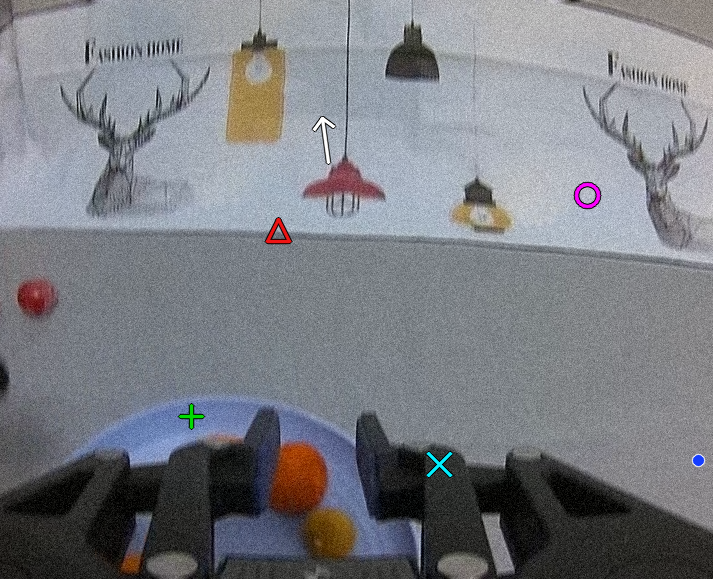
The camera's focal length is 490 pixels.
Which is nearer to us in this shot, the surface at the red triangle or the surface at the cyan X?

The surface at the cyan X

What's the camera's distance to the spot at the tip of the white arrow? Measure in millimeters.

Approximately 502 mm

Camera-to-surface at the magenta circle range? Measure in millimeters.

Approximately 494 mm

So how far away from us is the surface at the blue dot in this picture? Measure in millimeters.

Approximately 267 mm

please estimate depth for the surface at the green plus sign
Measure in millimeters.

Approximately 266 mm

